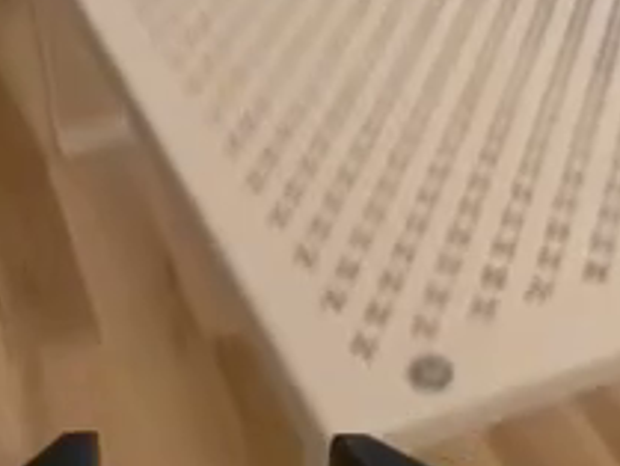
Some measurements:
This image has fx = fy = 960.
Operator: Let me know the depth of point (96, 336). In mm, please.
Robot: 424 millimeters
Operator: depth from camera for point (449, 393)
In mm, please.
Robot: 222 millimeters
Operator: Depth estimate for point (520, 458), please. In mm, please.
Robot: 395 millimeters
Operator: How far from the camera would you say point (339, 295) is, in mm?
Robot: 242 millimeters
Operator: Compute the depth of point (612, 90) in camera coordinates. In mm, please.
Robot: 308 millimeters
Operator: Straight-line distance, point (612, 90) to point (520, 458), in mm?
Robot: 158 millimeters
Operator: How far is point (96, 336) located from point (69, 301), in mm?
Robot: 26 millimeters
